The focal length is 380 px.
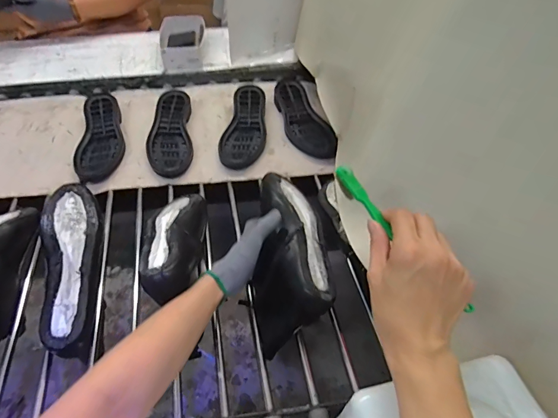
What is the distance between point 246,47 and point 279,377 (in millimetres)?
787

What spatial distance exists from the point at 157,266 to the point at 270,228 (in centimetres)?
16.0

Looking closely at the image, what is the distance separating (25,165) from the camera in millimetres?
747

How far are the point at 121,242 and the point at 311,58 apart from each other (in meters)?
0.604

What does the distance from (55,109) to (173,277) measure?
646mm

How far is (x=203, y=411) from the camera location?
610 millimetres

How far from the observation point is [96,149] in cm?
77.5

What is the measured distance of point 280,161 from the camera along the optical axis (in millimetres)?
780

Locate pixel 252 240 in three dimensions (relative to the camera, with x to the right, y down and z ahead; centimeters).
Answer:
(-3.8, 4.3, 52.2)

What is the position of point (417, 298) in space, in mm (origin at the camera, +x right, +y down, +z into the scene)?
(106, 69, 295)

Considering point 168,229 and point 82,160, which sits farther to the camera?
point 82,160

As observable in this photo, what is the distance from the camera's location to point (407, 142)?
1.554 feet

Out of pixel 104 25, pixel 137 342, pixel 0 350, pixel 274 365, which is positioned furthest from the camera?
pixel 104 25

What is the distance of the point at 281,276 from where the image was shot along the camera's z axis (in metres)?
0.539

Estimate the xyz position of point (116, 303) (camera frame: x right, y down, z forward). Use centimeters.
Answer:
(-31.9, 18.5, 72.7)

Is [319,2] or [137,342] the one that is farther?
[319,2]

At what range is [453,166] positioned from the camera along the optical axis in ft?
1.436

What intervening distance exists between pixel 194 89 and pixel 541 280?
0.835m

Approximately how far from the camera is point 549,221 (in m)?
0.360

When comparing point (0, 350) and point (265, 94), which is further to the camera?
point (265, 94)

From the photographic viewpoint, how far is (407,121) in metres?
0.473

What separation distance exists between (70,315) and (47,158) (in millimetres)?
412

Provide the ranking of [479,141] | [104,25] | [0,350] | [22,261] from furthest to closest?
[104,25]
[22,261]
[0,350]
[479,141]
